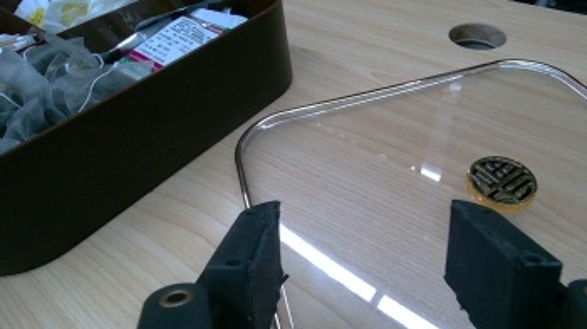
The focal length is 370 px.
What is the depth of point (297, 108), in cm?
27.0
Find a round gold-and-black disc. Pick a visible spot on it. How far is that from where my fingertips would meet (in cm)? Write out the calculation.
Where the fingertips would meet: pixel (362, 222), depth ~ 11.2 cm
Round gold-and-black disc: pixel (502, 187), depth ~ 17.6 cm
Forward = object depth - fingertip depth = 17.6 - 11.2 = 6.4 cm
Right of the fingertips ~ 7.3 cm
Down from the fingertips ~ -1.3 cm
Total distance = sqrt(forward**2 + right**2 + down**2) = sqrt(6.4**2 + 7.3**2 + (-1.3)**2) = 9.8 cm
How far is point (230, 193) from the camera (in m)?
0.221
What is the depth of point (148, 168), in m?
0.216
